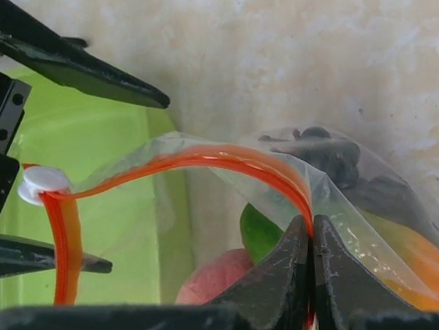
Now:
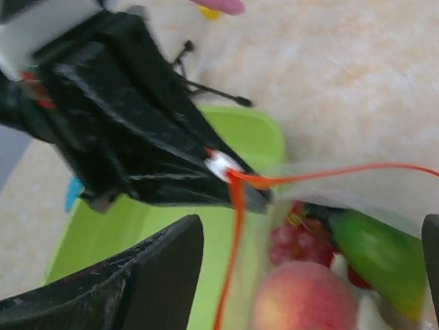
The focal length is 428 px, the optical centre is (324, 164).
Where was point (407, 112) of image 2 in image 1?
[283, 1]
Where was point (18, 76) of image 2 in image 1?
out of view
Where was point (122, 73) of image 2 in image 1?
moved
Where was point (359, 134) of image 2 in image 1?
[231, 48]
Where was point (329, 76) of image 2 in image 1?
out of view
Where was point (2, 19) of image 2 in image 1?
out of view
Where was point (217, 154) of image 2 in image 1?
moved
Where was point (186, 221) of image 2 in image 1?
on the gripper
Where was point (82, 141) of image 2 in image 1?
moved
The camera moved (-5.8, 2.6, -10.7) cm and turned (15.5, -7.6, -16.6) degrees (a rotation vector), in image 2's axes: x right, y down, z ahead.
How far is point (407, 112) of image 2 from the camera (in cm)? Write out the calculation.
Same point in image 1: (283, 1)
Lens distortion: small
With the camera's turn undone = (283, 1) rotated by (-15.5, 7.6, 16.6) degrees = (369, 126)
Disparity in x = 369 - 407 = -38 px
Pixels from centre = 369 - 324 = 45 px
Depth = (focal length * move right - pixels from centre * move ahead) / disparity = (428 * (-5.8) - 45 * (-10.7)) / (-38) = (-2482.4 - (-481.5)) / (-38) = -2000.9 / (-38) = 52.7 cm
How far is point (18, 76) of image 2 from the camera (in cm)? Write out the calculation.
Same point in image 1: out of view, so can't triangulate
Depth ≈ 19.3 cm
